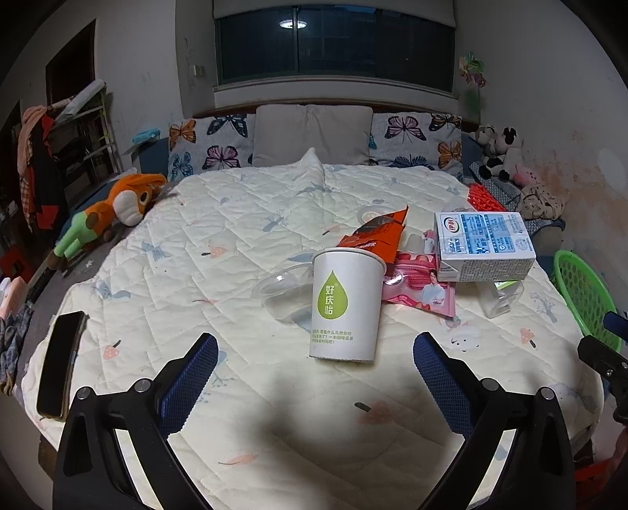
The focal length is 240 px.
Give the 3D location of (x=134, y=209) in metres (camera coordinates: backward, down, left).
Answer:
(-0.395, -0.121, 0.374)

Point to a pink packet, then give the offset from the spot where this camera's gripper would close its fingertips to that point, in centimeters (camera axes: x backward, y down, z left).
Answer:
(422, 285), offset (-9.3, -1.7, -10.9)

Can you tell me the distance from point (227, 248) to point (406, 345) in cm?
26.4

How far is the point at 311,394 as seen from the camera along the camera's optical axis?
0.591 feet

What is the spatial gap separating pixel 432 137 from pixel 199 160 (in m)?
1.194

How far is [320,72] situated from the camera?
4.892ft

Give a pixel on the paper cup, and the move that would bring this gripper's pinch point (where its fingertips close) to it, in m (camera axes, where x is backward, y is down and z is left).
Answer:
[346, 304], offset (-0.040, -0.008, -0.024)

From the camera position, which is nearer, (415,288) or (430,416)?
(430,416)

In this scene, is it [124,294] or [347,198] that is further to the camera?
[347,198]

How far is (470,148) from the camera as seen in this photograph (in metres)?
1.087

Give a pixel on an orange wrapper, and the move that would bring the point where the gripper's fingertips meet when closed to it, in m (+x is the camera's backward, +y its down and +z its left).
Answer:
(377, 234), offset (-0.109, -0.069, -0.066)

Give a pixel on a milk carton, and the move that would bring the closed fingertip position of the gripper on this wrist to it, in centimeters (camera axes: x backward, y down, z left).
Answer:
[485, 245], offset (-5.4, -5.5, -16.2)

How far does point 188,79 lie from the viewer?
1.072 meters

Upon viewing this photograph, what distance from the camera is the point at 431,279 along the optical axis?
0.225m

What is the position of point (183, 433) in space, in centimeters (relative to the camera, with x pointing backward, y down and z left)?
(-14.5, 14.0, 10.9)

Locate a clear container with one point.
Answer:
(285,294)

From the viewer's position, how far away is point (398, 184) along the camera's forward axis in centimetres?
49.0

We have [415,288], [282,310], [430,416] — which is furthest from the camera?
[282,310]

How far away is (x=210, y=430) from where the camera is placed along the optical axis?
152 millimetres

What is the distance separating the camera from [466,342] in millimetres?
204

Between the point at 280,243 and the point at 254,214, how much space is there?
103 millimetres

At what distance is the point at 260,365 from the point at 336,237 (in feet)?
0.667
